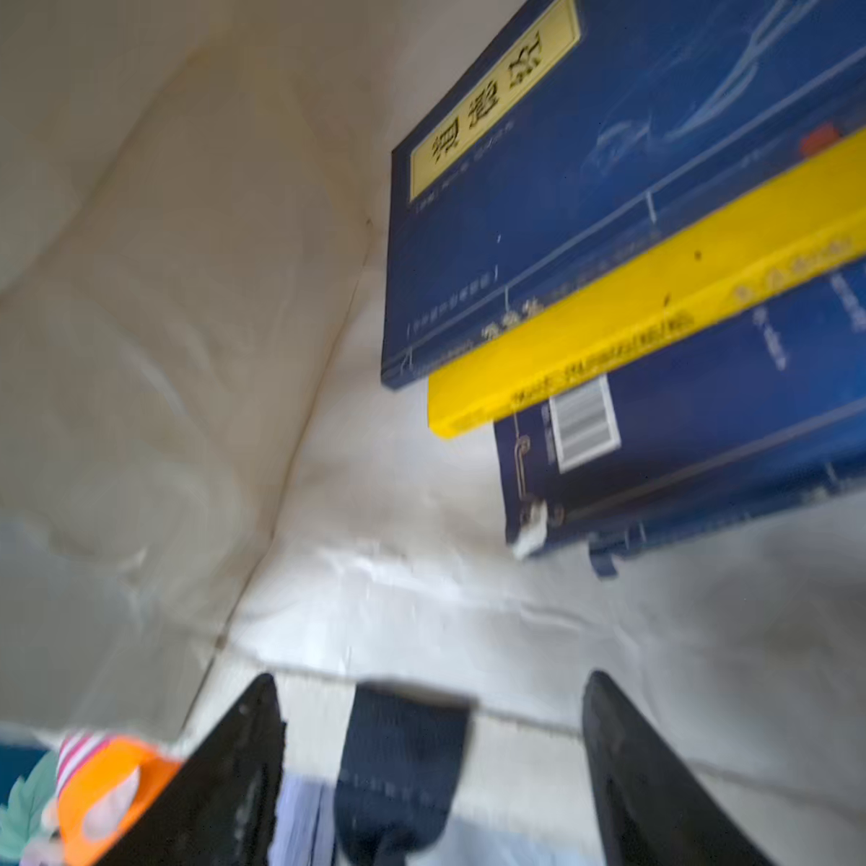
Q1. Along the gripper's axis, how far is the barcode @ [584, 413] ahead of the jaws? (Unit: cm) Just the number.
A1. 8.7

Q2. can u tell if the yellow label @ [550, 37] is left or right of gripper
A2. right

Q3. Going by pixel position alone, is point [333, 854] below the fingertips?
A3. yes

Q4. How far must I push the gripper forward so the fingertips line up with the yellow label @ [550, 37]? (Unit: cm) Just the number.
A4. 16.3

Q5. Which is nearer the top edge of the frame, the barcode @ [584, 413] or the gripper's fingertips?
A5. the barcode @ [584, 413]

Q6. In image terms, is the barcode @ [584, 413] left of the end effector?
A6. no

